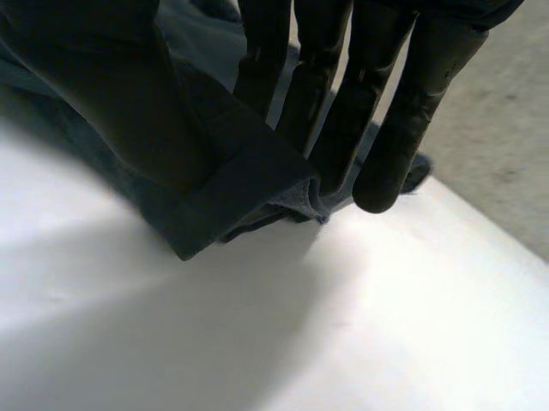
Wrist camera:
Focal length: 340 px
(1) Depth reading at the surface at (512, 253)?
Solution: Around 439 millimeters.
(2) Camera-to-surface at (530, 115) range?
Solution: Depth: 515 millimeters.
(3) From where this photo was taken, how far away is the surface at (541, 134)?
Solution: The camera is 509 millimeters from the surface at (541, 134).
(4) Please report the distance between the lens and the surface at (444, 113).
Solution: It's roughly 585 millimeters from the lens.
